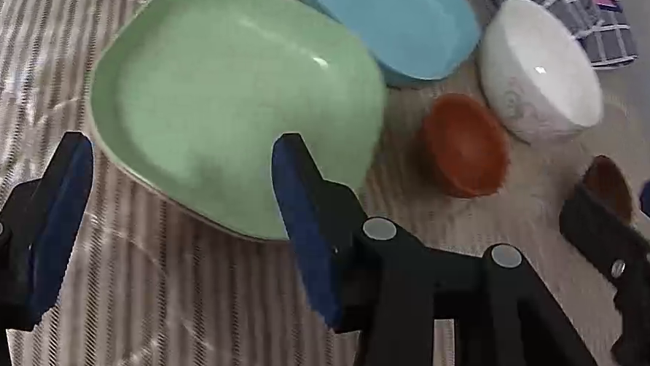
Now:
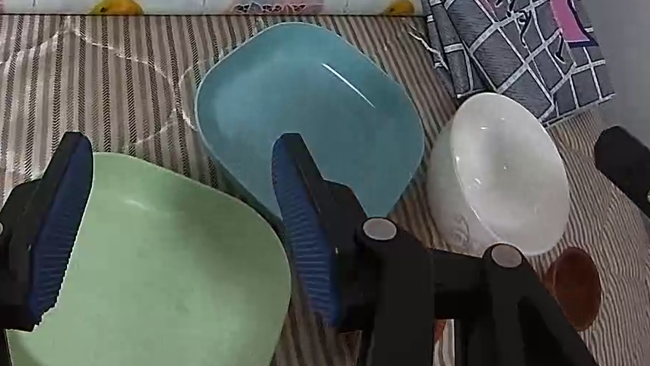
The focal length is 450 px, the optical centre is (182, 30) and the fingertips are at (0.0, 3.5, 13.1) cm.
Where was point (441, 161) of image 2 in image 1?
[495, 38]
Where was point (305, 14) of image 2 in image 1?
out of view
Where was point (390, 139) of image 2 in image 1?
[450, 28]
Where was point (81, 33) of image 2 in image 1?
out of view
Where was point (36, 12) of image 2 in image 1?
out of view
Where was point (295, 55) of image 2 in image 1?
out of view
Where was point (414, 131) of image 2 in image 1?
[471, 22]
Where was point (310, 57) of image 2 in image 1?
out of view
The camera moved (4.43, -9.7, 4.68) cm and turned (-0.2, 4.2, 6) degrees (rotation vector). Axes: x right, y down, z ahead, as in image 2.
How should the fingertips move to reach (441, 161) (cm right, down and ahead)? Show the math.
Match in image 1: (495, 38)
Lens distortion: too large to triangulate
Estimated depth: about 22.9 cm
Right of the camera: about 15.6 cm
Down from the camera: about 7.9 cm
Offset = (right, down, depth) - fingertips = (15.6, 7.9, 22.9) - (0.0, 3.5, 13.1) = (15.6, 4.4, 9.8) cm
Between the fingers? no
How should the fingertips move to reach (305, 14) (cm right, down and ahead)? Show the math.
Match in image 1: out of view, so can't triangulate
Estimated depth: about 35.1 cm
Right of the camera: about 9.9 cm
Down from the camera: about -1.2 cm
Offset = (right, down, depth) - fingertips = (9.9, -1.2, 35.1) - (0.0, 3.5, 13.1) = (9.9, -4.7, 22.0) cm
Between the fingers? no
